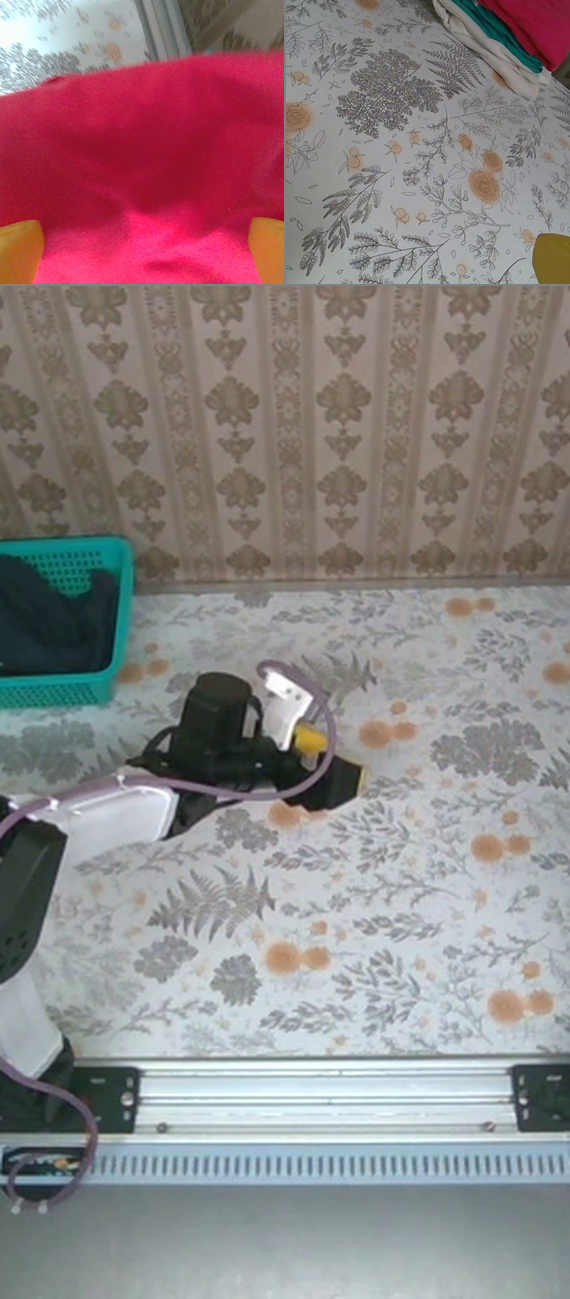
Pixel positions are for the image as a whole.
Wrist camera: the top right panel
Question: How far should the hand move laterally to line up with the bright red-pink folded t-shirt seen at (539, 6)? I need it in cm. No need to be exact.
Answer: right 19 centimeters

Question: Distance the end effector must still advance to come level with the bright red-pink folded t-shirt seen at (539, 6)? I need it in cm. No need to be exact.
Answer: around 36 centimeters

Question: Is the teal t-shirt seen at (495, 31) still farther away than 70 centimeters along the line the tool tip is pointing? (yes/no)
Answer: no

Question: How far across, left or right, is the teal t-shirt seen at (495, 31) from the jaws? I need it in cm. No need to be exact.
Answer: right 14 centimeters

